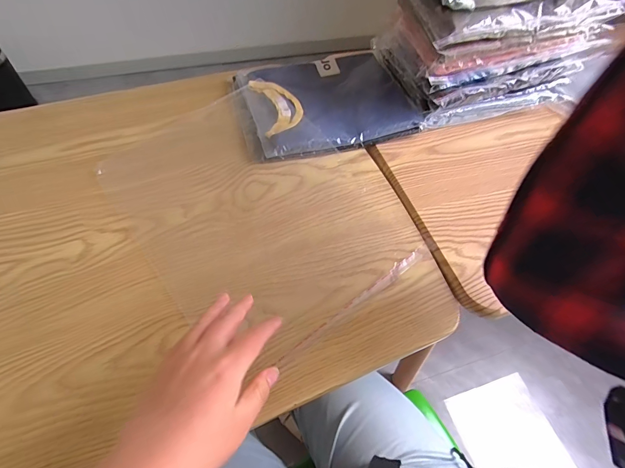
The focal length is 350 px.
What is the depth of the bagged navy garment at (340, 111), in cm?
59.0
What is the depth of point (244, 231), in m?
0.465
